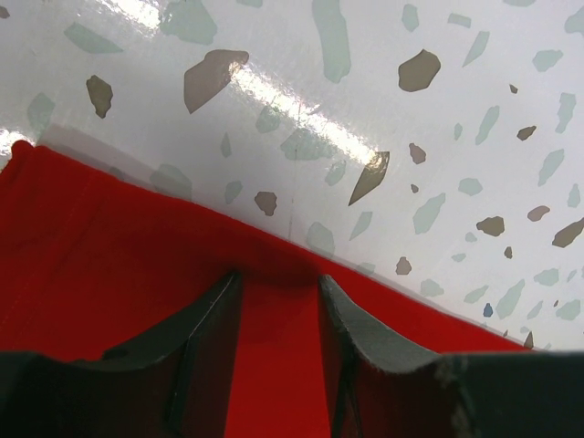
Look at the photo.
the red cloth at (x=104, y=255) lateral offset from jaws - left: 0.061 metres
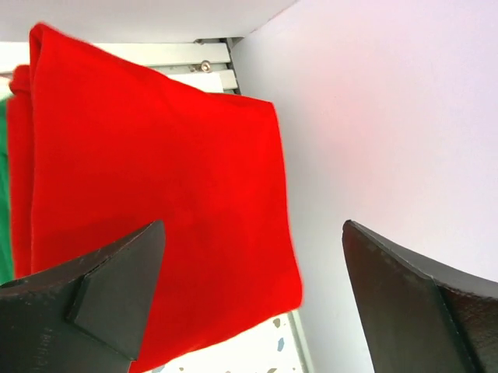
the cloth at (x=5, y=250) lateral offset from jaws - left: 0.151 metres
